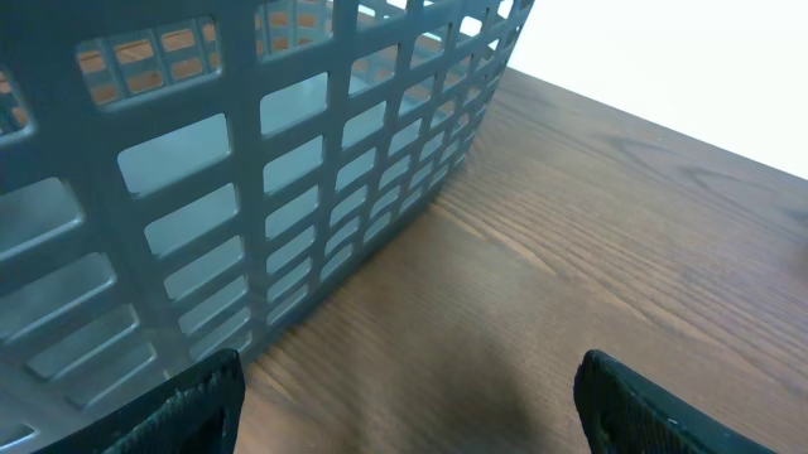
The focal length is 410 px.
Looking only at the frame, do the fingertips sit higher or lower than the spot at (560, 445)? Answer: higher
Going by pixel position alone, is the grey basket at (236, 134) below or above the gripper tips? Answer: above
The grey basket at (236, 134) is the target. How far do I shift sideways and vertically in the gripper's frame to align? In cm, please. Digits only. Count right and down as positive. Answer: [-4.4, -4.7]
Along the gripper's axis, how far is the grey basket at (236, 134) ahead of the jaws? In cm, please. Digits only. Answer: 3.6
